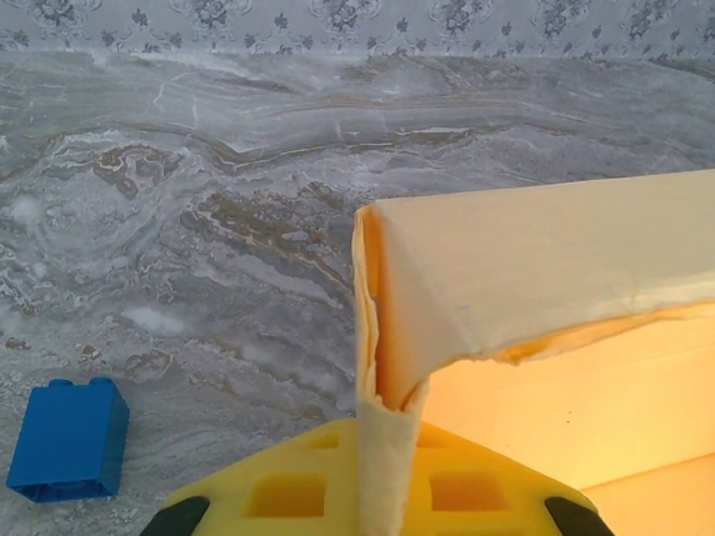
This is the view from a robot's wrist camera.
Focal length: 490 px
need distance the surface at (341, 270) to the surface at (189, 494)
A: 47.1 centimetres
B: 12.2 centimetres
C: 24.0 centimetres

C: 24.0 centimetres

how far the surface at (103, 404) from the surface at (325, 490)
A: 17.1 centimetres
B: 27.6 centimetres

A: 17.1 centimetres

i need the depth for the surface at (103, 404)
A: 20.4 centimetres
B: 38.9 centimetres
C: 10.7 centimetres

A: 20.4 centimetres

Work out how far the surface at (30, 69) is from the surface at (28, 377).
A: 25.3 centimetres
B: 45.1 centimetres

A: 25.3 centimetres

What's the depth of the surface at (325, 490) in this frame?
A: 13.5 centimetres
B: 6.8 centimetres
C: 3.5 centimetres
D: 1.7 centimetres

B: 6.8 centimetres

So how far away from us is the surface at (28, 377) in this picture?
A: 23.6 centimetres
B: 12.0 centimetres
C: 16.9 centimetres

A: 23.6 centimetres

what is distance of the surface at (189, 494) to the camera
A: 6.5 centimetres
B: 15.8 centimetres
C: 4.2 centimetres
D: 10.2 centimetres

A: 6.5 centimetres

